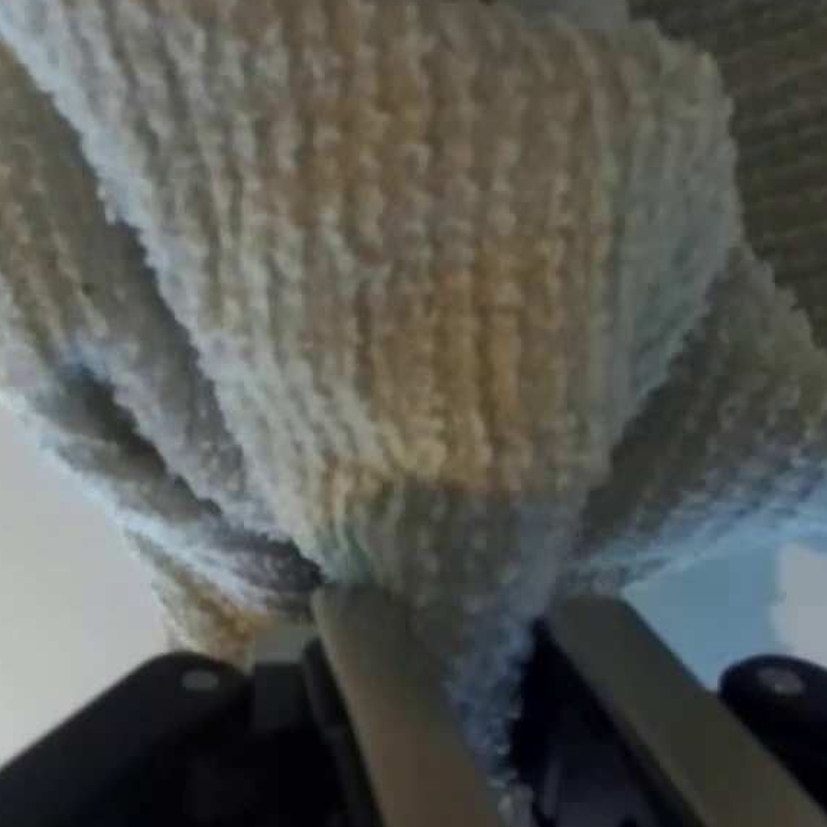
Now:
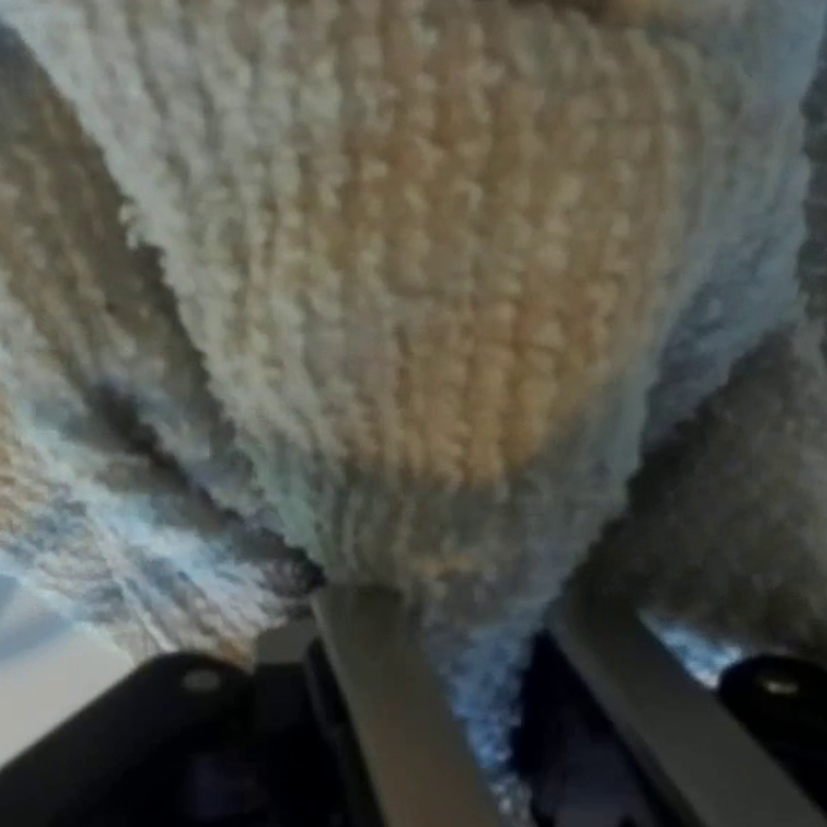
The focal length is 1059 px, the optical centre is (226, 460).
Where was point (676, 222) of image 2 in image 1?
moved
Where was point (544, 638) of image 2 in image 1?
on the gripper
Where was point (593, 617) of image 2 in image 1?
on the gripper
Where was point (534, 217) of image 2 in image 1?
moved
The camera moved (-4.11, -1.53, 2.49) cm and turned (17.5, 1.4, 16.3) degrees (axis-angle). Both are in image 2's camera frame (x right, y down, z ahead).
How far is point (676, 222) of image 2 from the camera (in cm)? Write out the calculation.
Match in image 1: it moved, so can't triangulate
Estimated depth ≈ 10.7 cm
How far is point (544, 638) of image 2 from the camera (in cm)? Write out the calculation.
Match in image 1: it moves with the camera, so can't triangulate
Estimated depth ≈ 12.1 cm
